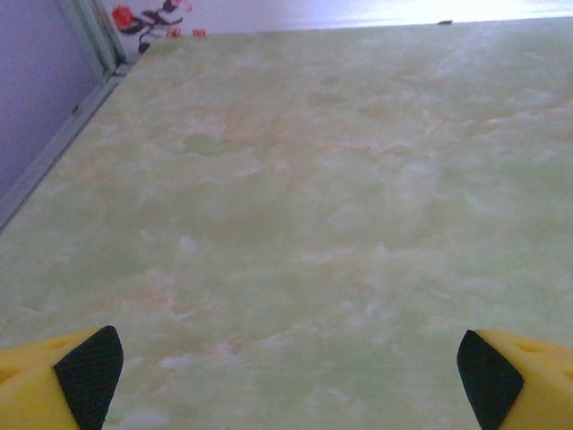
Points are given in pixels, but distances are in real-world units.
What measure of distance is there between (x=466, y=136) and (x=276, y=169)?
14.4cm

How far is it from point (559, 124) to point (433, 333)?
0.204 metres

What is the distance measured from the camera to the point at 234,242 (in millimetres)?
213

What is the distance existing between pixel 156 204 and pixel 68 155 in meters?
0.110

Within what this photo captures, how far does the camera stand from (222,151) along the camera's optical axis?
0.272 m

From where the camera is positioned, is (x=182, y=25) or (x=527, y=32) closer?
(x=527, y=32)

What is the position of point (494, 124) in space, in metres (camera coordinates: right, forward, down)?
(0.159, 0.266, -0.068)

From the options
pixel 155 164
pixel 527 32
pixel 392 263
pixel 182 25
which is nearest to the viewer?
pixel 392 263

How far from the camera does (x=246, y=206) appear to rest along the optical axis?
0.232 metres

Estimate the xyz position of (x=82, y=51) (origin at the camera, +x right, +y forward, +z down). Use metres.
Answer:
(-0.243, 0.415, -0.194)

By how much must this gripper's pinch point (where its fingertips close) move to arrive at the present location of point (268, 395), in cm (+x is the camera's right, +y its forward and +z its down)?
(-0.9, 6.0, 5.0)

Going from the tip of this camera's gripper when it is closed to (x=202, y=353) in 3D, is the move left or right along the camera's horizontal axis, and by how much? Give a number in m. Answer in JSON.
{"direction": "left", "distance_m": 0.042}

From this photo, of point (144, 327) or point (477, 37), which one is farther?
point (477, 37)

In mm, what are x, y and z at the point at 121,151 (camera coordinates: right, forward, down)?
(-134, 284, -51)

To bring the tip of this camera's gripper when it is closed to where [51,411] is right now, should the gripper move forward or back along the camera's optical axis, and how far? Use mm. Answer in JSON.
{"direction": "back", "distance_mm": 27}

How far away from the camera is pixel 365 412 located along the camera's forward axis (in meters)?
0.148

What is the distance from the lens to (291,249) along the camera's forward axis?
206mm

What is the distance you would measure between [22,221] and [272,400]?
0.694 ft

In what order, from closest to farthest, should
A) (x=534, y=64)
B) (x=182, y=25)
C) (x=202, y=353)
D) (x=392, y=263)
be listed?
(x=202, y=353)
(x=392, y=263)
(x=534, y=64)
(x=182, y=25)

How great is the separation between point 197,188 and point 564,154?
10.01 inches

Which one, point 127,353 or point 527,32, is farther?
point 527,32

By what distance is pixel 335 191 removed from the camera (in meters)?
0.234

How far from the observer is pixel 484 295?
17.7cm

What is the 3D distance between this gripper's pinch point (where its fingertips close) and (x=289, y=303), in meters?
0.090

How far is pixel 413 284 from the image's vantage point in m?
0.185

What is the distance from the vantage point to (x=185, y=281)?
198mm

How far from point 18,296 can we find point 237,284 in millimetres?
128
